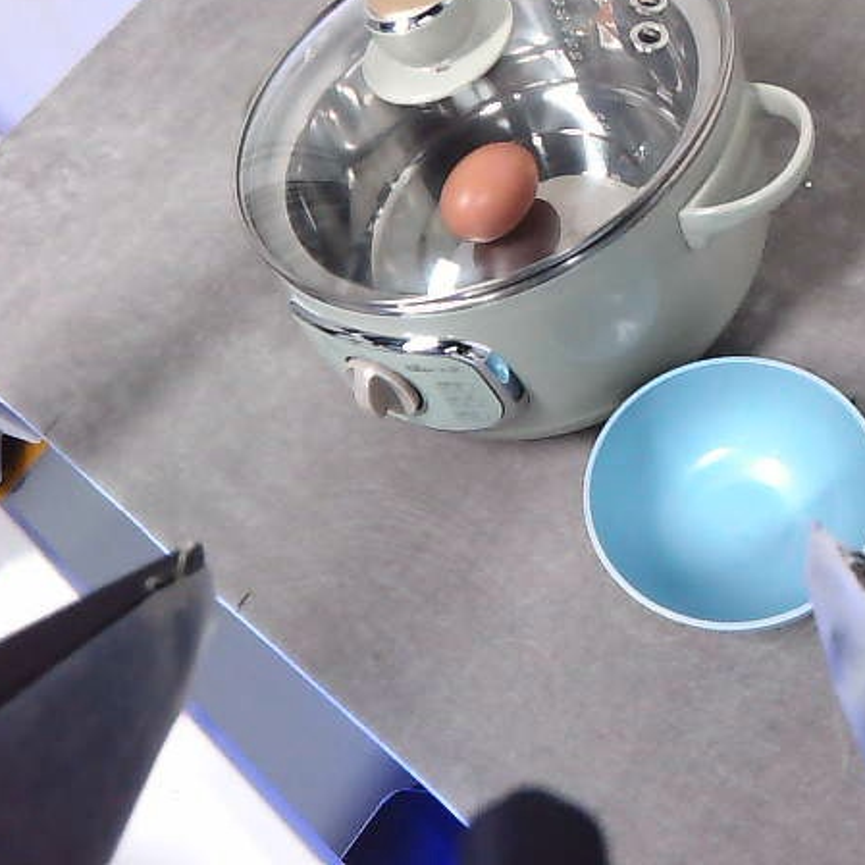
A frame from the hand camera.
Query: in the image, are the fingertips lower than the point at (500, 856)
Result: No.
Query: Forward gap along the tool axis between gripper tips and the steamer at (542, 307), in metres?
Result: Depth-wise, along the approach, the steamer lies in front of the fingers by 0.219 m.
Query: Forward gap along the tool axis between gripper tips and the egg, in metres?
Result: Depth-wise, along the approach, the egg lies in front of the fingers by 0.328 m.
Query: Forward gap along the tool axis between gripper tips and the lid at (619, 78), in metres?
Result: Depth-wise, along the approach, the lid lies in front of the fingers by 0.368 m.
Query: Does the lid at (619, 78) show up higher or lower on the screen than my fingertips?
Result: The lid at (619, 78) is higher in the picture.
